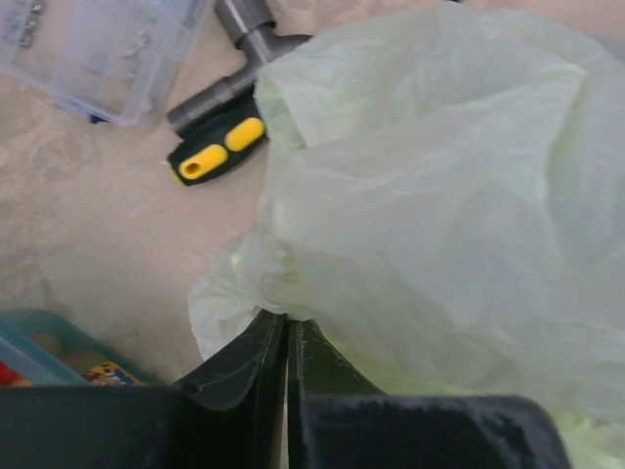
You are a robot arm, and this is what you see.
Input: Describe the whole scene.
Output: A dark gripper reaches in from the bottom edge towards a large, pale, crumpled plastic bag that fills much of the right side. On the beige surface to the left are a grey pipe-like piece, a black and yellow handle and a clear plastic case. Part of a teal container with colourful items inside shows at the lower left.
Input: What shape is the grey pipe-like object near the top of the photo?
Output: It is shaped like a letter T.
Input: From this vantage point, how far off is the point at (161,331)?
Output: Its depth is about 280 millimeters.
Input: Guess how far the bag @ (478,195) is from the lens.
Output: That's 167 millimeters.
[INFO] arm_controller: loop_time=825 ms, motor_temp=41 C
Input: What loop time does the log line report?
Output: The log line reports a loop time of 825 ms.
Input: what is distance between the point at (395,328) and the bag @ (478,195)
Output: Just about 62 millimeters.
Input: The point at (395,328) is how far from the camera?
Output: 158 millimeters, roughly.
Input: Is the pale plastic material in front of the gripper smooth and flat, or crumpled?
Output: It is crumpled, with loose folds and creases.
